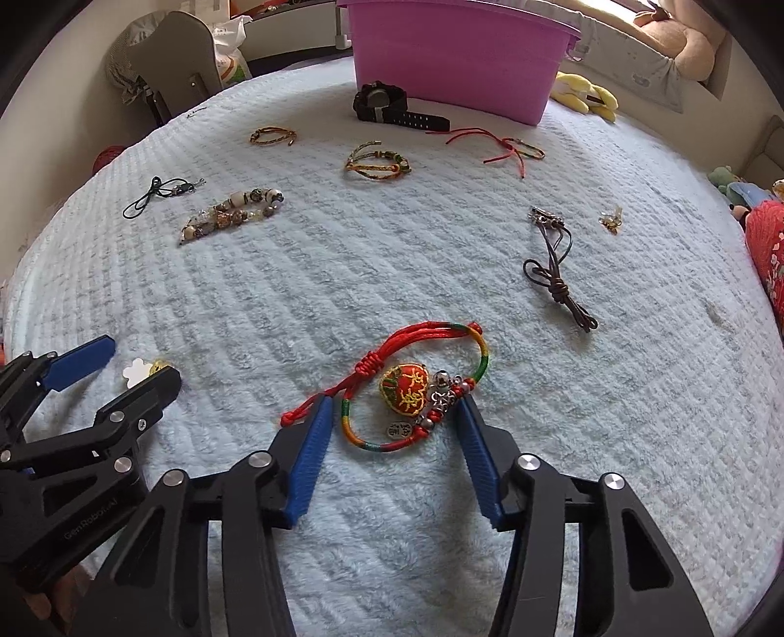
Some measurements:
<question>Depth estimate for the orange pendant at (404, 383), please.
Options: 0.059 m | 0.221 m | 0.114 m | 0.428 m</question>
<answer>0.114 m</answer>
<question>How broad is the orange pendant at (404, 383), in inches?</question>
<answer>0.7 in</answer>
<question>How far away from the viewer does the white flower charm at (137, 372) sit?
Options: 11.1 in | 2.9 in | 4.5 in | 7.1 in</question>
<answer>4.5 in</answer>
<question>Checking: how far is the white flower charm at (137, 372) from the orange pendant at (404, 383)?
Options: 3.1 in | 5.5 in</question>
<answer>5.5 in</answer>
